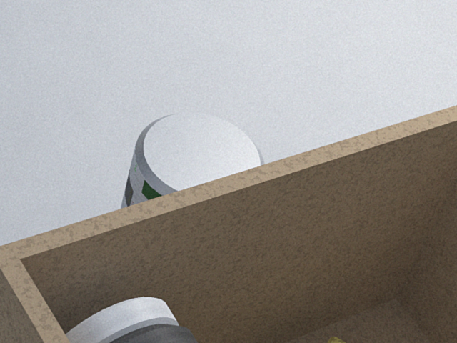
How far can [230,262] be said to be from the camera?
0.641 m

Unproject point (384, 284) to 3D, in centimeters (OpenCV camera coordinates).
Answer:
(9.6, 7.0, 76.9)

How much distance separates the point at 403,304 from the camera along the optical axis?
2.585ft

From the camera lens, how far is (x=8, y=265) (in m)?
0.532

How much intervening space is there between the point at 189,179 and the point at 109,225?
4.79 inches

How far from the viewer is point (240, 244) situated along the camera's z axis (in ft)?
2.076

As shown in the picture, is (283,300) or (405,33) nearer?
(283,300)

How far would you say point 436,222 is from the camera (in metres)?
0.740

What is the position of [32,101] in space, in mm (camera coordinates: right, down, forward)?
(-133, -48, 849)

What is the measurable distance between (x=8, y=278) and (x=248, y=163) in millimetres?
202

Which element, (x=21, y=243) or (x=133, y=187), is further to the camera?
(x=133, y=187)

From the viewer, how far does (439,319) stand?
2.499 feet

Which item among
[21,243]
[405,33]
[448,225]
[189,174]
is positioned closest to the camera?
[21,243]

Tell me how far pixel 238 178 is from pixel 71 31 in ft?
1.142

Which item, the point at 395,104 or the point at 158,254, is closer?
the point at 158,254

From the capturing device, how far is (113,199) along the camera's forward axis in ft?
2.635

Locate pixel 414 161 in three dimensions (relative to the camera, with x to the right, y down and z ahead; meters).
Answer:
(0.100, -0.005, 0.672)

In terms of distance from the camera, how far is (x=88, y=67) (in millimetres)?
885

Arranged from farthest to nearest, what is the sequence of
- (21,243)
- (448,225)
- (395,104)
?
(395,104) → (448,225) → (21,243)

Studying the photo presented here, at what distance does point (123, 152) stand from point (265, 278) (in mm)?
197

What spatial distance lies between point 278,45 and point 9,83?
21.3 cm

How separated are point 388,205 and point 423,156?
0.037 meters

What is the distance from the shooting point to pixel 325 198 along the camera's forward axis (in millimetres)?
647
